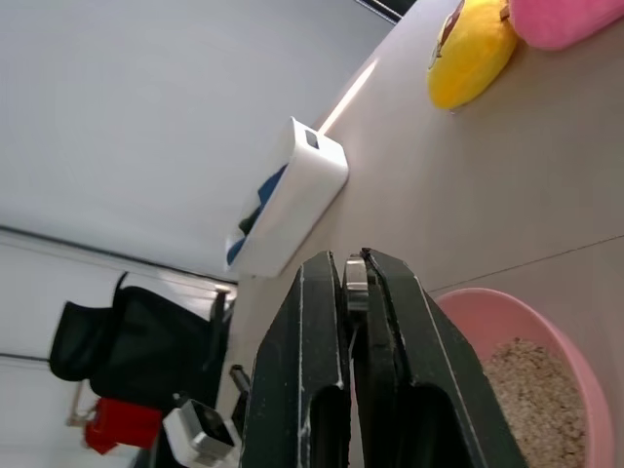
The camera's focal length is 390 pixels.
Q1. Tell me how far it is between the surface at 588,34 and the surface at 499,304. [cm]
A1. 18.3

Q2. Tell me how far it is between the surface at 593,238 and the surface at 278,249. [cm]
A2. 44.0

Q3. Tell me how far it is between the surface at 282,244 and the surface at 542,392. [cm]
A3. 43.4

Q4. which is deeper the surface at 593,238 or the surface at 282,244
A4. surface at 282,244

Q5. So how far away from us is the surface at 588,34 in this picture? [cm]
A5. 24.3

